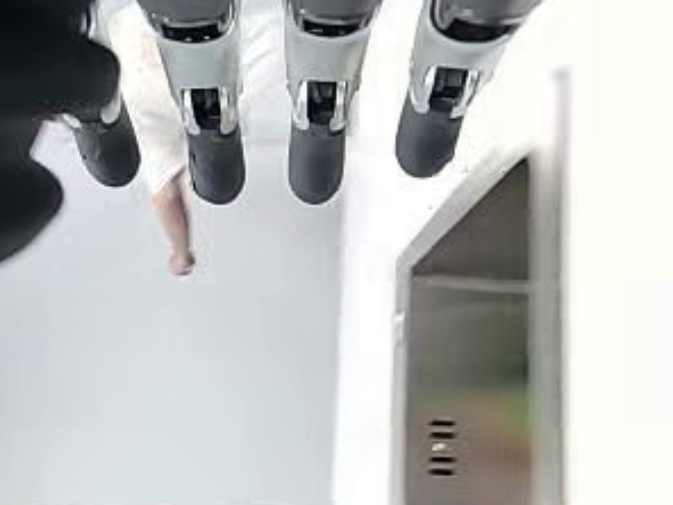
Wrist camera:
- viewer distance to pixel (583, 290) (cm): 24.8
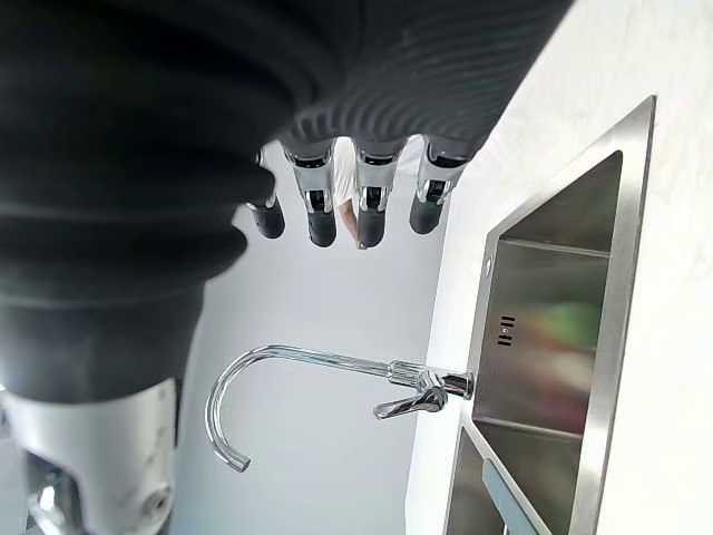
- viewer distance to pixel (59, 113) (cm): 4.1
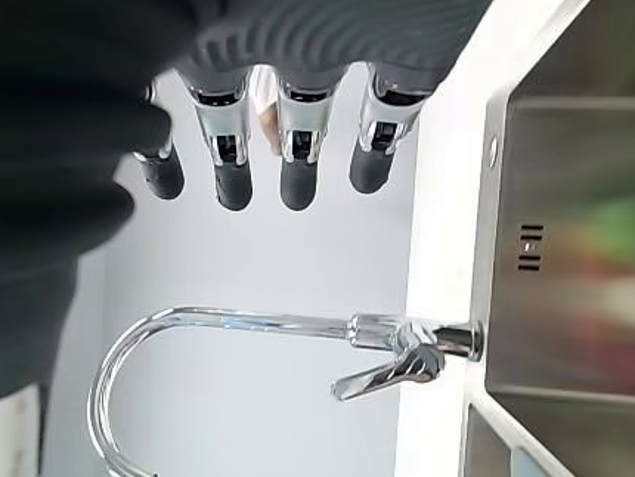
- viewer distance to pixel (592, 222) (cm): 44.9
